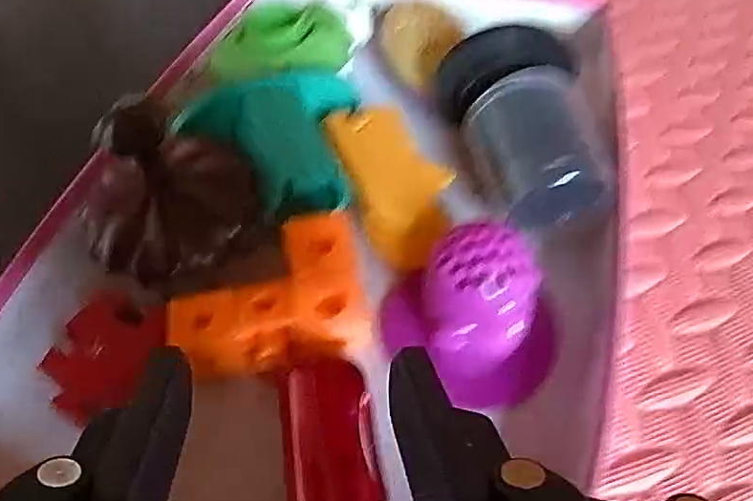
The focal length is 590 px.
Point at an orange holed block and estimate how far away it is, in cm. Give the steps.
Pixel: (230, 328)
Endpoints: (168, 327), (357, 271)
Span in pixels = √((357 − 168)² + (327 − 271)²) = 197 px
True span ≈ 6.1 cm
Distance from the camera = focal length × true span ÷ span in pixels = 590 × 6.1 ÷ 197 = 18.3 cm
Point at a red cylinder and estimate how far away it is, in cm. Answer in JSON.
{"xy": [336, 496], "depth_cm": 12.8}
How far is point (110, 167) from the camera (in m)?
0.215
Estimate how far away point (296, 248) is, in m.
0.182
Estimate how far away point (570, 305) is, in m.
0.178
